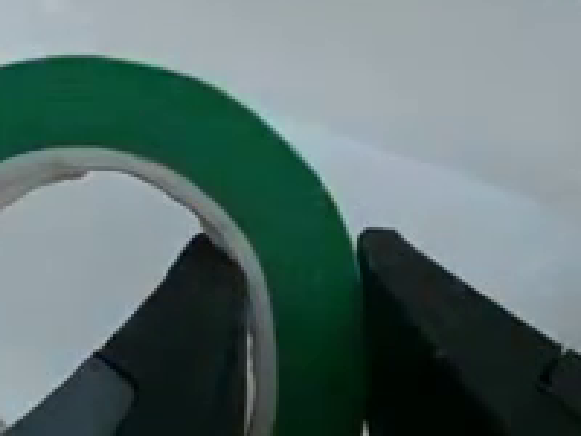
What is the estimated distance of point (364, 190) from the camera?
0.25m

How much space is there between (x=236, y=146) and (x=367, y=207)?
0.14 m

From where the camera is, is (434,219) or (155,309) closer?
(155,309)

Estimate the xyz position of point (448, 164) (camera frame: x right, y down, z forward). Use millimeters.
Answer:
(42, -15, 254)

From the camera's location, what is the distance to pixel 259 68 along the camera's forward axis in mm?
244

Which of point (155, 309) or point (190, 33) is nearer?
point (155, 309)

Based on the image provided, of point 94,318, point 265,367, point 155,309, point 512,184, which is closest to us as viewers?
point 155,309

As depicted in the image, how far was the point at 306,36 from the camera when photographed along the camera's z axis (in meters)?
0.23

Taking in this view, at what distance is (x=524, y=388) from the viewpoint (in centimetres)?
7.3

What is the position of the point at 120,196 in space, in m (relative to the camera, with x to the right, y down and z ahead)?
(-0.045, -0.006, 0.246)

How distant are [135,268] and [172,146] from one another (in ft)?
0.45

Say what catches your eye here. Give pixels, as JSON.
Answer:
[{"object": "green tape ring", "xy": [291, 289]}]

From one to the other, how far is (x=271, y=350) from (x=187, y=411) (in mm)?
39

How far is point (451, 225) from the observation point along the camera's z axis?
0.824ft

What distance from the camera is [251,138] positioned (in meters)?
0.11

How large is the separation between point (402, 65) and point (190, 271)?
0.15 metres

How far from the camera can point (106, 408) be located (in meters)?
0.07

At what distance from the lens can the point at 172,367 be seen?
0.241ft
